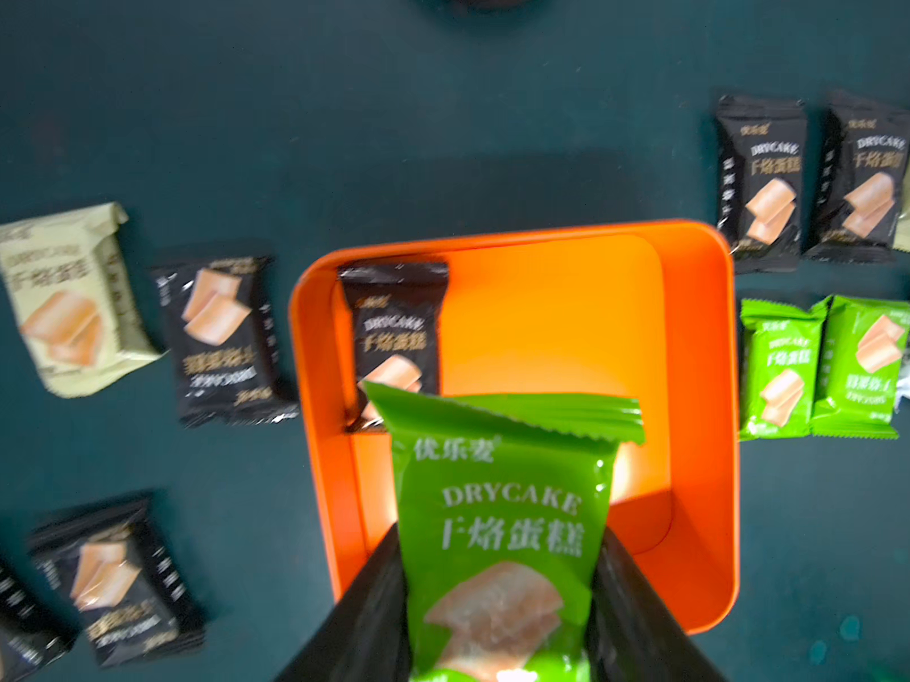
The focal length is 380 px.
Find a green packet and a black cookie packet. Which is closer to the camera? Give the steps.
Green packet: at (866, 325), depth ≈ 22.0 cm
Black cookie packet: at (218, 311), depth ≈ 17.7 cm
Depths: 17.7 < 22.0
Closer: black cookie packet
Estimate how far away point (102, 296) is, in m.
0.169
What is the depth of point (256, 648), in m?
0.213
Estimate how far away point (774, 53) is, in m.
0.210
